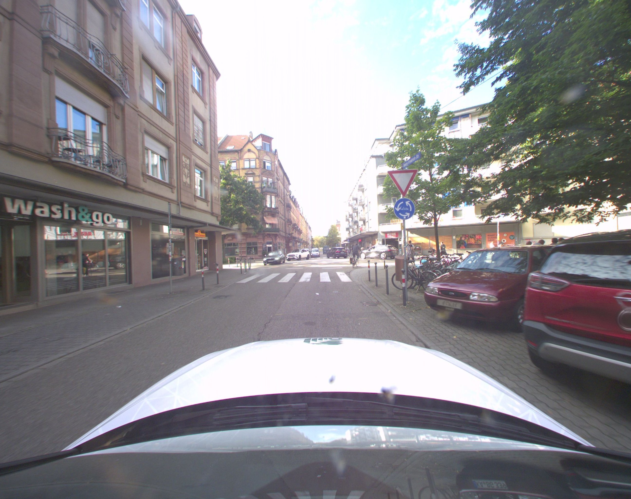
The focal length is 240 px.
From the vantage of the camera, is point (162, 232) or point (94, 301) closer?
point (94, 301)

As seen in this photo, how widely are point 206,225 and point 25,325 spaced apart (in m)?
9.43

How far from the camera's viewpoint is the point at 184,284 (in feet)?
35.2

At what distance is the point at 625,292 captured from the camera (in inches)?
74.4

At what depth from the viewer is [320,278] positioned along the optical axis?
469 inches

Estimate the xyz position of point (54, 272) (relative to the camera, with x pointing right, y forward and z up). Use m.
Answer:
(-8.15, 7.24, -0.74)

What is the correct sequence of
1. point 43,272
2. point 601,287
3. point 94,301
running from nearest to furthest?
point 601,287 → point 94,301 → point 43,272

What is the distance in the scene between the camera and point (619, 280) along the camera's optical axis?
192 centimetres

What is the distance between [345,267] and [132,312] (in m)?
13.9

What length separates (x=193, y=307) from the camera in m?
6.33

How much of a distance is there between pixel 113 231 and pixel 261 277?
6.47 meters

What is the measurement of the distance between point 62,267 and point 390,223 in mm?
33188

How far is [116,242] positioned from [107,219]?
211cm

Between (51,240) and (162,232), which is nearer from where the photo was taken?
(51,240)

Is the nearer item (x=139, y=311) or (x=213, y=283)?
(x=139, y=311)

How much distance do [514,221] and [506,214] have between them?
838 inches

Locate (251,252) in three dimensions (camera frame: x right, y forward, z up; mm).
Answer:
(-11634, 40253, -734)

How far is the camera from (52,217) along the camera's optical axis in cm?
650

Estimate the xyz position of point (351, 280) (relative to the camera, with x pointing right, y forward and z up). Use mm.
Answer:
(1482, 11014, -1504)

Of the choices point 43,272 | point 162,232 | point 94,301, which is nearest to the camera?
point 94,301

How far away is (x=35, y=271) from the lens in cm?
797

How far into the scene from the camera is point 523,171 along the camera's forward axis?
5764 millimetres

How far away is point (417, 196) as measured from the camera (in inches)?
485
